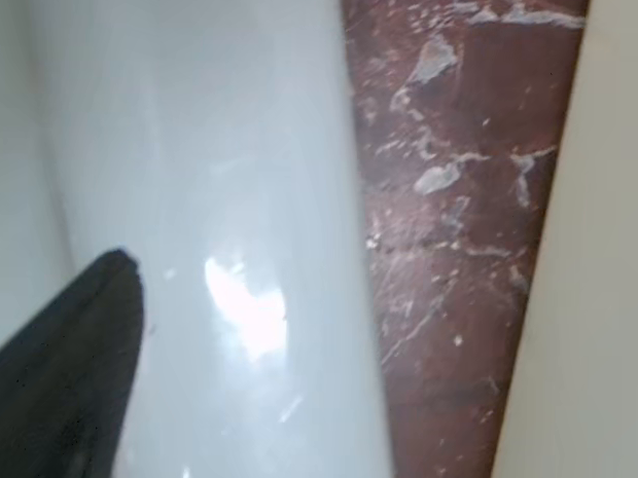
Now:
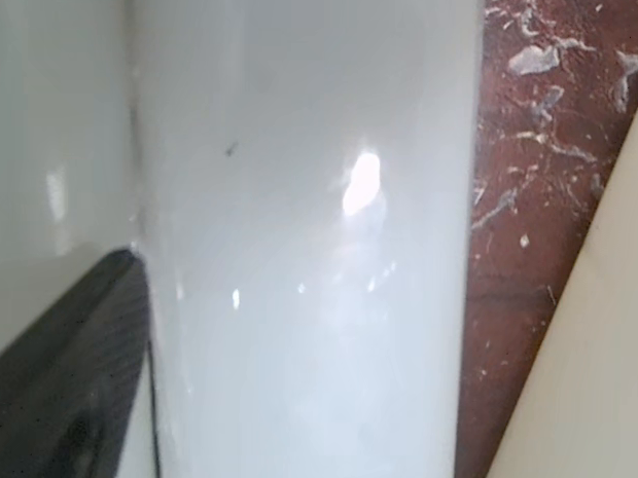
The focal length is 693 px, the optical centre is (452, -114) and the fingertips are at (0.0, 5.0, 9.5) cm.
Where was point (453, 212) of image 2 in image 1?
[357, 337]
